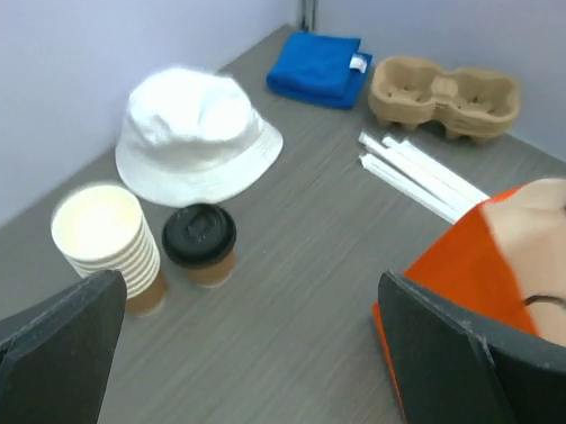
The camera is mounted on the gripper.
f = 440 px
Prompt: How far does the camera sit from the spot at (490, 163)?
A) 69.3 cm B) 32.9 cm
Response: A) 69.3 cm

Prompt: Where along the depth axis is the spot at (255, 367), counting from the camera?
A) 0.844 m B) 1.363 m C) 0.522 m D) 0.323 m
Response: C) 0.522 m

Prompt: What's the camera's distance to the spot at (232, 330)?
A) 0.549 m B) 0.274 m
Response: A) 0.549 m

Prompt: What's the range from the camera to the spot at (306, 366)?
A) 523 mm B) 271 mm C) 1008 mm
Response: A) 523 mm

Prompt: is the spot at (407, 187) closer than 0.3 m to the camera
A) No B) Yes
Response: A) No

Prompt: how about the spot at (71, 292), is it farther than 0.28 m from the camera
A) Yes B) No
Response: B) No

